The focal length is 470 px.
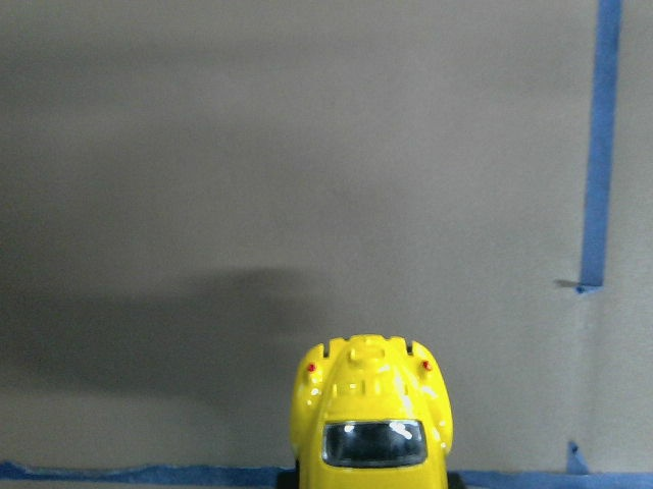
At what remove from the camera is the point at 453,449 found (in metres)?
0.21

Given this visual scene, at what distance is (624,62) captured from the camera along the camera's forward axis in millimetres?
198

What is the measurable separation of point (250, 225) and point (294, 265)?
0.084 feet

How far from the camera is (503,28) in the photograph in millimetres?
197

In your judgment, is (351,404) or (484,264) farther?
(484,264)

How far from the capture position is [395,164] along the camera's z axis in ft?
0.66

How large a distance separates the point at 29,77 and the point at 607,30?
0.24 meters

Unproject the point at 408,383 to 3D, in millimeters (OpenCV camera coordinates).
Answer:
(22, 38, 129)

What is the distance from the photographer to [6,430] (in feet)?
0.70

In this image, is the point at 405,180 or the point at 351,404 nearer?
the point at 351,404

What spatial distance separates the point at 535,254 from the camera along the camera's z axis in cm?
20.4

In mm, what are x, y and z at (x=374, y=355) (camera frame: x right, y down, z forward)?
(13, 32, 135)

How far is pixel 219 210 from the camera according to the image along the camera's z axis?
20.4 centimetres

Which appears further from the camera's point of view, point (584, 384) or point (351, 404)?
point (584, 384)

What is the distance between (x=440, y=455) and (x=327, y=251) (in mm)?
101

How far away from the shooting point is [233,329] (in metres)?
0.21

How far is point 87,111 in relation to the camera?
201mm

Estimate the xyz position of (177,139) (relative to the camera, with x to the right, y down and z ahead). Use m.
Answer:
(-0.064, -0.045, 0.202)

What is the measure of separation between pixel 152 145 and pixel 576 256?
18.9 cm

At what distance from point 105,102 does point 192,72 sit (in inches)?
1.54

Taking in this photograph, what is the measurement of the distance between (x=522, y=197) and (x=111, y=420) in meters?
0.21
